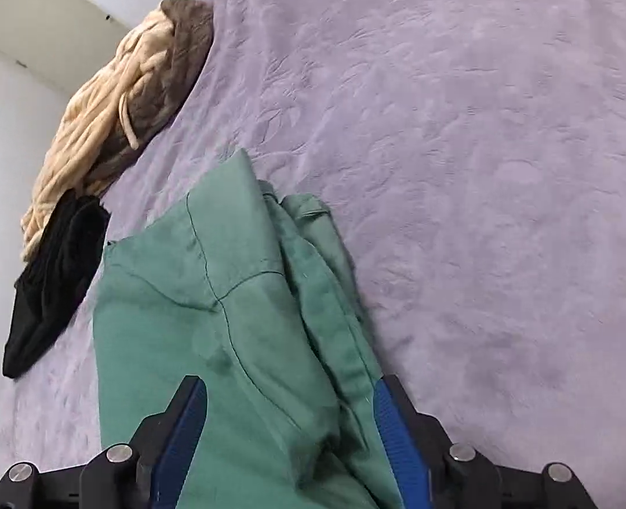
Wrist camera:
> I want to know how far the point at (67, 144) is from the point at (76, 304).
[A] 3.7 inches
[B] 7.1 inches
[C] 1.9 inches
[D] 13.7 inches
D
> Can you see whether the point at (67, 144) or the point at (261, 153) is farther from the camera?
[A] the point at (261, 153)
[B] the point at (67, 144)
B
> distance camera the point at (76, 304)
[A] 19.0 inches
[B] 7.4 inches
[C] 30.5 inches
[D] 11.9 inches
A
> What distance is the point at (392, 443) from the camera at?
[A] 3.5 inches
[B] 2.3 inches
A
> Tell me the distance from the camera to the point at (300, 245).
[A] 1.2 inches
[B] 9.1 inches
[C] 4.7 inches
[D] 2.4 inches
B
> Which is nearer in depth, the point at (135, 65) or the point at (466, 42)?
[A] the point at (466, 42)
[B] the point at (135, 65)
A
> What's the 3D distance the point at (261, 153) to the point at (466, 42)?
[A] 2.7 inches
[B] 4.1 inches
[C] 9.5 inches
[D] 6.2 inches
C
